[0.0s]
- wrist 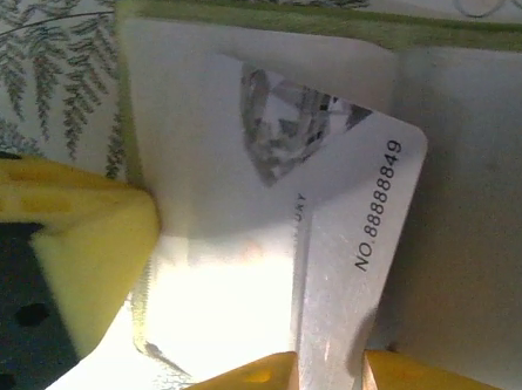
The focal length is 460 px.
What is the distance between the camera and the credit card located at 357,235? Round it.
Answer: 9 cm
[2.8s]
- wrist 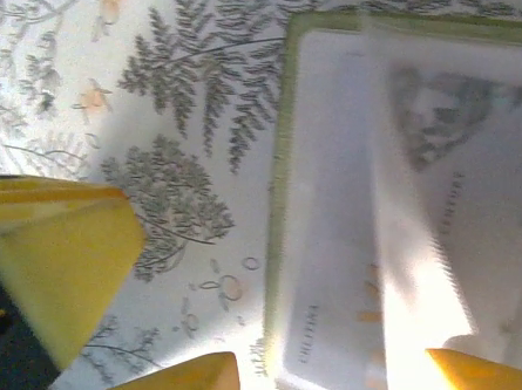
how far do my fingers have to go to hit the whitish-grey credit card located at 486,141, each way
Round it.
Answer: right 3 cm, then up 4 cm, then forward 2 cm
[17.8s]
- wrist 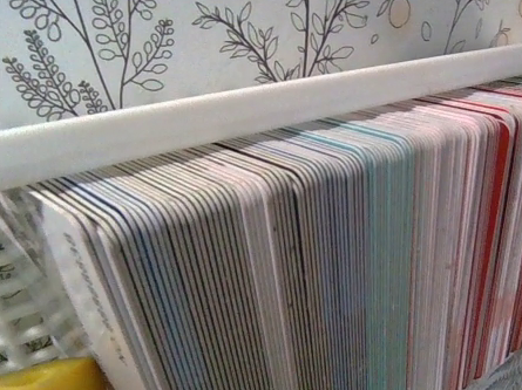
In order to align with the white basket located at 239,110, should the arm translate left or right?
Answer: left
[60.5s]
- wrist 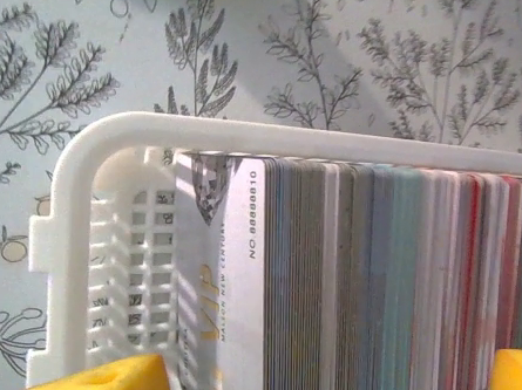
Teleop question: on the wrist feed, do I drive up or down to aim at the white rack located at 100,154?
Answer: up
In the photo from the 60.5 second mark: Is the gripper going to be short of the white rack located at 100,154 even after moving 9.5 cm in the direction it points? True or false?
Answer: false
